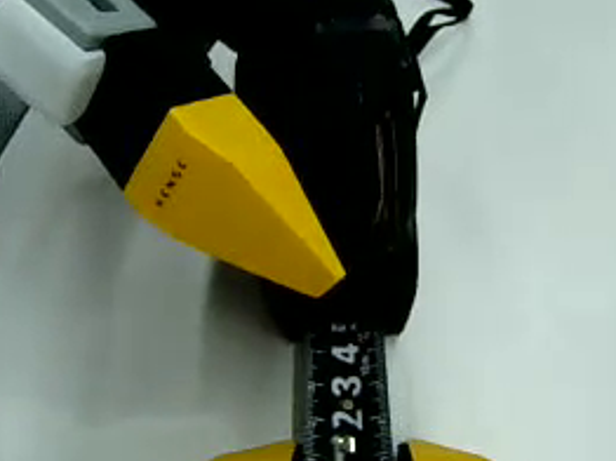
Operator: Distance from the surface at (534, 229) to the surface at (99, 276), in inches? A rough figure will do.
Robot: About 7 inches.
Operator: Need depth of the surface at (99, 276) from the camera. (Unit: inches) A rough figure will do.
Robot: About 8 inches.
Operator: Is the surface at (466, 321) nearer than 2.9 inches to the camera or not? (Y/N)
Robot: N.
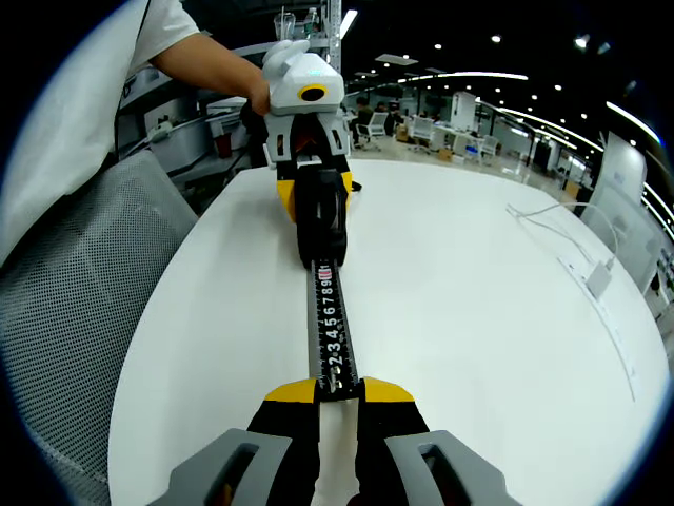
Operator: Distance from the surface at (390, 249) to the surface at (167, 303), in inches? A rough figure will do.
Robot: About 10 inches.
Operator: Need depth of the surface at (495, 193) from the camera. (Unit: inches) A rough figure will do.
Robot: About 16 inches.
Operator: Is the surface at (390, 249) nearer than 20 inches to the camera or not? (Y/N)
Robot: Y.
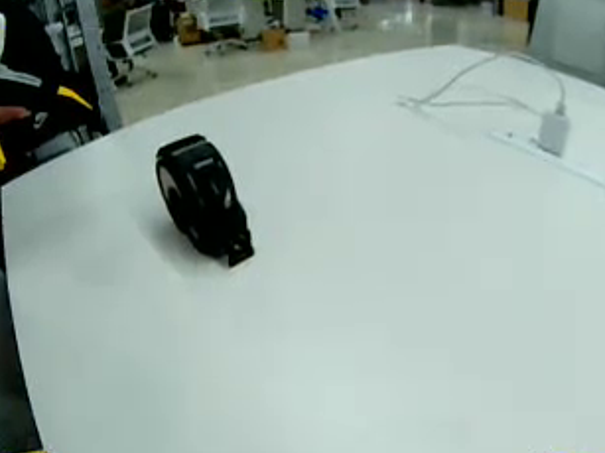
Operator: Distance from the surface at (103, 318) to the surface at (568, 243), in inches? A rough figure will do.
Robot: About 15 inches.
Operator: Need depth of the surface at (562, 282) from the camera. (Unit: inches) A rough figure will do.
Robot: About 10 inches.
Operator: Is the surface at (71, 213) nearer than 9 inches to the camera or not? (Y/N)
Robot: N.
